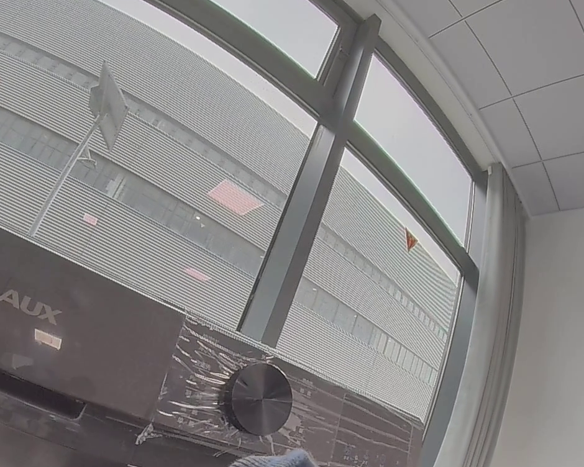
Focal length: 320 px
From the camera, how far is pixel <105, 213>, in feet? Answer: 3.0 feet
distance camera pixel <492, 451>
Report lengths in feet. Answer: 5.9 feet
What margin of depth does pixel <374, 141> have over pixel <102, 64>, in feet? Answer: 2.2 feet
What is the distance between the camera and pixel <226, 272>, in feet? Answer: 3.7 feet
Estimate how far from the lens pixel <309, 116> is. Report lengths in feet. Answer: 5.0 feet
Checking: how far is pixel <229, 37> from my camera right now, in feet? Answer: 4.2 feet
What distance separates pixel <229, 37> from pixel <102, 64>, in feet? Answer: 1.7 feet
